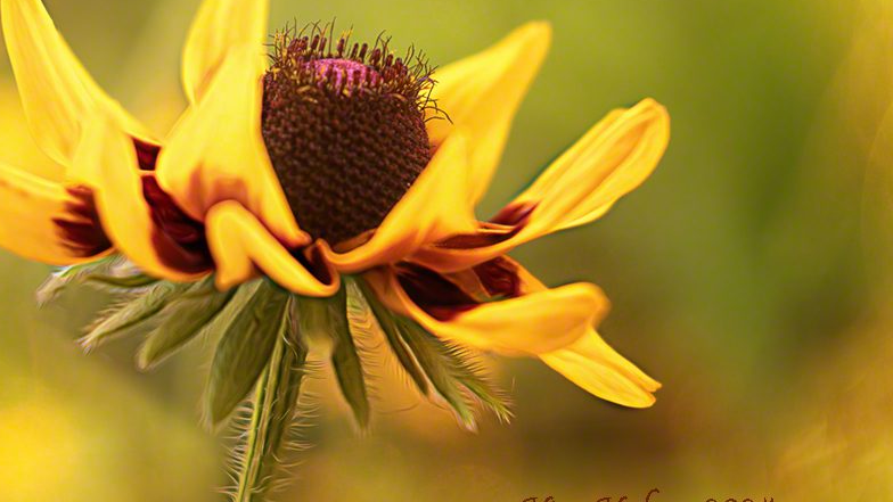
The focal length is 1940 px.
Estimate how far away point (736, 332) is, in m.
0.219
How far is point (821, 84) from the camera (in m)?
0.226
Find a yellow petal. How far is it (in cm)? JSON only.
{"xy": [570, 184], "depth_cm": 17.4}
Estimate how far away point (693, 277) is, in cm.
21.9
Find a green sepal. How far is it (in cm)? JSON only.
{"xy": [439, 367], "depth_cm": 15.7}
